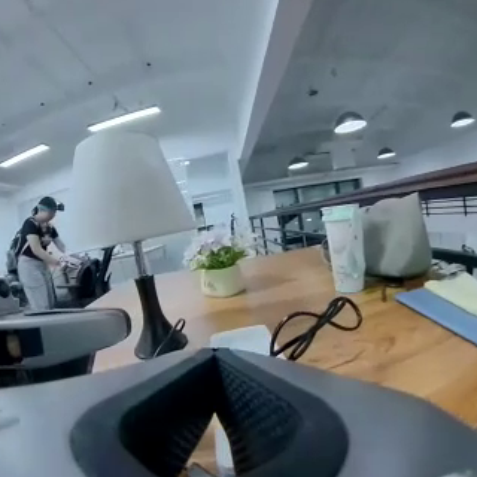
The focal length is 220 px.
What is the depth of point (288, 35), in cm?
115.5
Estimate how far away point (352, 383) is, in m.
0.062
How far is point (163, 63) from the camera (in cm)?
290.3
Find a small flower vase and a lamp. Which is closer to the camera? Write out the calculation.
Small flower vase: pixel (224, 282), depth ≈ 58.9 cm
Lamp: pixel (124, 191), depth ≈ 27.8 cm
Depths: 27.8 < 58.9
Closer: lamp
